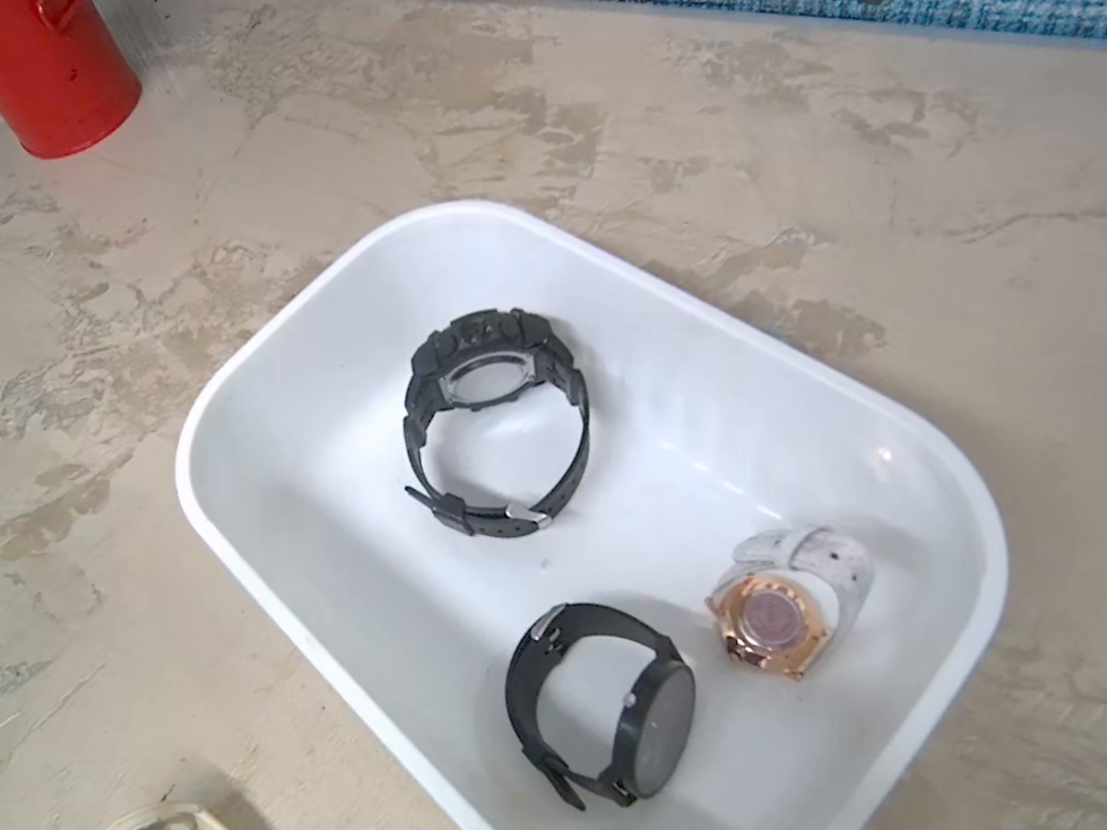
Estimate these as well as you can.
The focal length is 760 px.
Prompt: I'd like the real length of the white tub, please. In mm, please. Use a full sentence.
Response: The true length of the white tub, not its pixel size, is 258 mm.

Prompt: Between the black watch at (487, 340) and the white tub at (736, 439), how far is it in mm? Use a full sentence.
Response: Between the white tub at (736, 439) and the black watch at (487, 340), the distance is 99 mm.

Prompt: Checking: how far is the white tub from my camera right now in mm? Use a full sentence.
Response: By my estimate, the white tub is 277 mm from the camera.

